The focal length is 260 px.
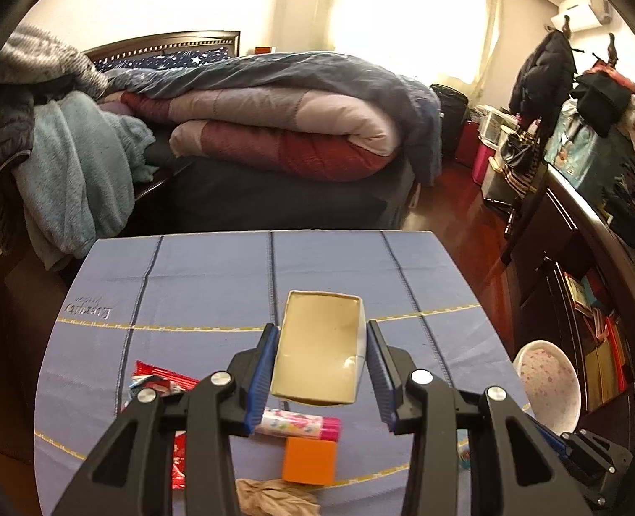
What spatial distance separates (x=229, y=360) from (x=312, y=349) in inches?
5.89

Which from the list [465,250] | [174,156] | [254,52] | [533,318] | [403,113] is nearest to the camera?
[403,113]

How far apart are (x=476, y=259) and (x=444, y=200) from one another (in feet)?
1.915

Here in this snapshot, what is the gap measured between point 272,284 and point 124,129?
53.0 cm

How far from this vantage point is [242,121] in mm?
466

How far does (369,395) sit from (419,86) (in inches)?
18.47

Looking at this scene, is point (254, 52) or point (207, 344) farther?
point (254, 52)

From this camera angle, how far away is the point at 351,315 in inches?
4.50

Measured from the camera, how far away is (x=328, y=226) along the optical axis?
49.7 cm

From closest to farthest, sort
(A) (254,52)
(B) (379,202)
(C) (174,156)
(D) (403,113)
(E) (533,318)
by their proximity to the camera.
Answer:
(D) (403,113), (B) (379,202), (C) (174,156), (E) (533,318), (A) (254,52)

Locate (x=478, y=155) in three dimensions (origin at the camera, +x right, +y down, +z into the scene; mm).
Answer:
(1488, -970, 1927)

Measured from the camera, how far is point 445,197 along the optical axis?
5.425ft

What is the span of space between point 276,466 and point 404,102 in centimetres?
49.3

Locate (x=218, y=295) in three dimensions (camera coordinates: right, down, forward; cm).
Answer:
(-11.0, 4.1, 26.9)

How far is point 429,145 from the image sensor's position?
1.269ft

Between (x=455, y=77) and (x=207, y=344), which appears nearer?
(x=207, y=344)

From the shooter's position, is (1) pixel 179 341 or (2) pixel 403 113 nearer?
(1) pixel 179 341

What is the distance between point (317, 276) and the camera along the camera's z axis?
1.003ft

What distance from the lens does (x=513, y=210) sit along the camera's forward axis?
4.562 feet

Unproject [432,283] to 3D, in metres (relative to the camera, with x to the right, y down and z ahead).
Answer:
(0.153, 0.034, 0.318)

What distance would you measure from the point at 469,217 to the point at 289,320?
1754mm

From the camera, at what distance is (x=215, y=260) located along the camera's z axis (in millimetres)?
308

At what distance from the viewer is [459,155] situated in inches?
87.17
